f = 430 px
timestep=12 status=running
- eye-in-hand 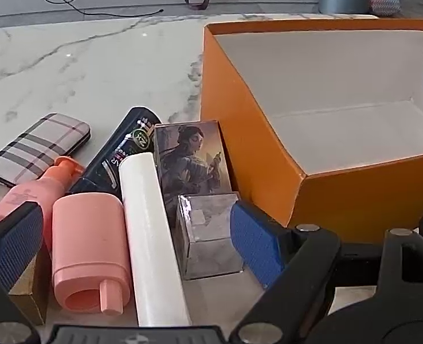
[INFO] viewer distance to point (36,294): 25.2 centimeters
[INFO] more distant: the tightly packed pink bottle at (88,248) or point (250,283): point (250,283)
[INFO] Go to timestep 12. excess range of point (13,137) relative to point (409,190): 15.2 centimeters
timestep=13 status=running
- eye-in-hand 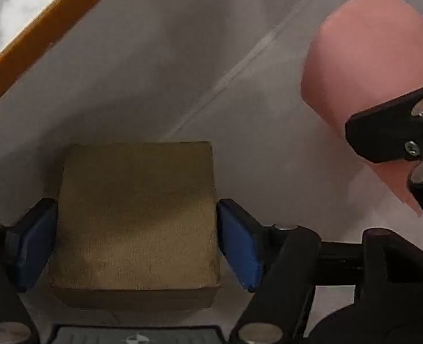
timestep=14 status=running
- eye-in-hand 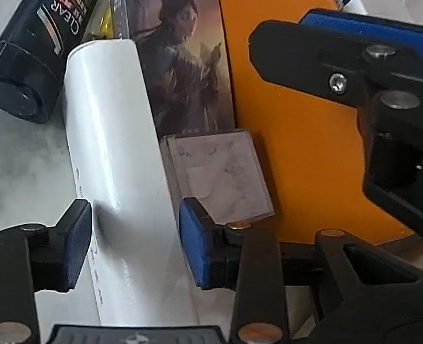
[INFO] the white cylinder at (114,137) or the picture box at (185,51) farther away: the picture box
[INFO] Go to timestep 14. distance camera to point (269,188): 21.0 centimeters
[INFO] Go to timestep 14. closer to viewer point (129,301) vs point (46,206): point (129,301)
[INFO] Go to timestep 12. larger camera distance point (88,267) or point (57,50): point (57,50)
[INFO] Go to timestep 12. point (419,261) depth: 8.9 centimeters
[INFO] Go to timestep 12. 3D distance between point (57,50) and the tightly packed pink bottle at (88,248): 41.0 centimeters
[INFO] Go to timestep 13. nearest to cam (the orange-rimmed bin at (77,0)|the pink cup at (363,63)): the orange-rimmed bin
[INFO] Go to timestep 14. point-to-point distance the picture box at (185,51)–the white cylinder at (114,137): 9.0 centimeters
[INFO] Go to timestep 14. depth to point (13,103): 18.9 centimeters
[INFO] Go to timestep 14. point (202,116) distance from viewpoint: 21.8 centimeters
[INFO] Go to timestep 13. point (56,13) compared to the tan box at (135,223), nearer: point (56,13)
